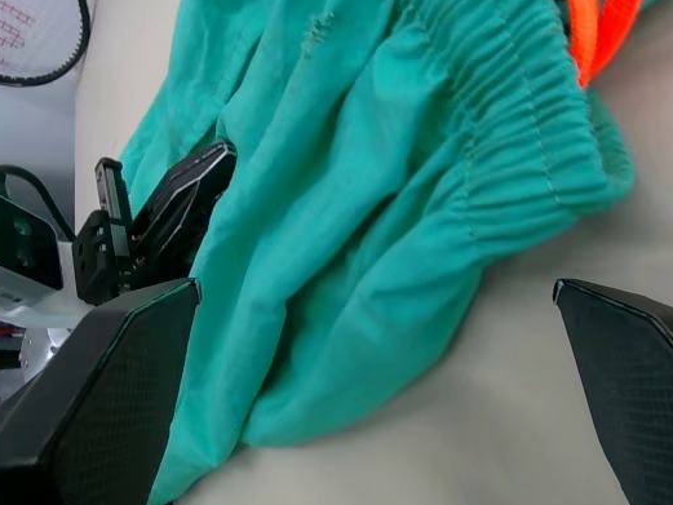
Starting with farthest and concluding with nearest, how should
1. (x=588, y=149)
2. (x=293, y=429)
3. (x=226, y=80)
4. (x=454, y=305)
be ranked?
(x=226, y=80), (x=293, y=429), (x=454, y=305), (x=588, y=149)

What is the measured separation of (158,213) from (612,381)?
210 millimetres

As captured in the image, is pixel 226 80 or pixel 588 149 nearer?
pixel 588 149

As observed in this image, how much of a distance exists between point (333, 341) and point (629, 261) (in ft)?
0.239

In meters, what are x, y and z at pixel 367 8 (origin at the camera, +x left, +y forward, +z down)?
(-0.007, 0.108, -0.053)

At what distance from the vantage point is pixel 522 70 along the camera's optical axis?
86 mm

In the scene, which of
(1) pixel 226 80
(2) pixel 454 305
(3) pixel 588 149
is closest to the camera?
(3) pixel 588 149

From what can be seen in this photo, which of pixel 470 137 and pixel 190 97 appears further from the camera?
pixel 190 97

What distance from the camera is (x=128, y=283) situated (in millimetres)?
238

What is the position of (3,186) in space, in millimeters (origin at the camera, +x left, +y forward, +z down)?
(155, 239, -31)

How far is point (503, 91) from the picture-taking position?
9.0 cm

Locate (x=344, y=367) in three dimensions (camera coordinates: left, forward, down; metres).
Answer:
(-0.002, 0.134, 0.030)

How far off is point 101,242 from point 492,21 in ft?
0.667

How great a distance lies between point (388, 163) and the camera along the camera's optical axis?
4.31 inches

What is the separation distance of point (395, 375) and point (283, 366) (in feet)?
0.195

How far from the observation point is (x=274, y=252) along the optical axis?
0.153 m

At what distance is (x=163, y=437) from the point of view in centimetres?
8.3

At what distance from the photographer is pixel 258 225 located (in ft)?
0.530

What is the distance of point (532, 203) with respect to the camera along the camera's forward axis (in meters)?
0.086

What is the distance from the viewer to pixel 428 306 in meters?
0.109

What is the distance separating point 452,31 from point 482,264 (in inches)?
1.77

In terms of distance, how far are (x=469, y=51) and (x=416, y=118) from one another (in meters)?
0.016

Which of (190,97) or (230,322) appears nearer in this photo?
(230,322)
